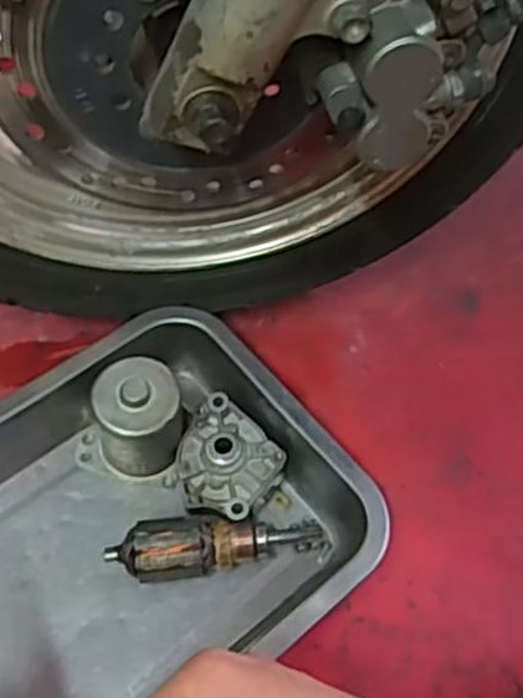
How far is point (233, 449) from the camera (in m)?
0.484
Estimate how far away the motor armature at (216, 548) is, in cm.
46.2
